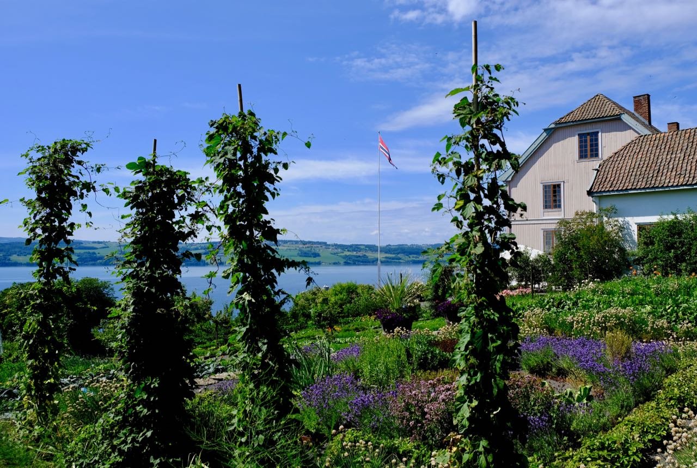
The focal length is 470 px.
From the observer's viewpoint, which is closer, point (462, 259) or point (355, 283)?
point (462, 259)

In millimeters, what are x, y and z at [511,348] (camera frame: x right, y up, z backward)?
(1226, -865, -3582)

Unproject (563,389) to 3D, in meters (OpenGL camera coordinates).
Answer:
(2.79, -2.02, -6.16)

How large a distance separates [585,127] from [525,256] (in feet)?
28.0

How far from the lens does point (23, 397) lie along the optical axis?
19.4 ft

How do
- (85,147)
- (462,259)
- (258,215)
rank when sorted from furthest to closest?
(85,147), (258,215), (462,259)

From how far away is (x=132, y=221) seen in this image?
454 centimetres

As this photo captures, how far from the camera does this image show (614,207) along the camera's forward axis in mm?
19984

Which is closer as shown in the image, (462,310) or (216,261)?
(462,310)

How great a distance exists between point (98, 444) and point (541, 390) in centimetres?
455

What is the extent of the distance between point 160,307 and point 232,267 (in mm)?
782

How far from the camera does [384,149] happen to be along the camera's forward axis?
2169 centimetres

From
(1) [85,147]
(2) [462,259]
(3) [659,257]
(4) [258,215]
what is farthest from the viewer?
(3) [659,257]

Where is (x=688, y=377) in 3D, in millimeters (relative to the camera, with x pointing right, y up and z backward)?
(3944, -1660, -5516)

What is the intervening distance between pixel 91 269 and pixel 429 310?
9.87 meters

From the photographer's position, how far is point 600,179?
20594mm

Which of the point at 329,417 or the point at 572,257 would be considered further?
the point at 572,257

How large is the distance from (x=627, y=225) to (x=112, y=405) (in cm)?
2061

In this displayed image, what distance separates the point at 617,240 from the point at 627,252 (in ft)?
2.01

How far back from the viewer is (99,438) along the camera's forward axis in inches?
169

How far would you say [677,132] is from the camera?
2009 cm

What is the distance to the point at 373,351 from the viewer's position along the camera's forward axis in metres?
6.92

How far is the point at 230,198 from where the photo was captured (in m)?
4.49
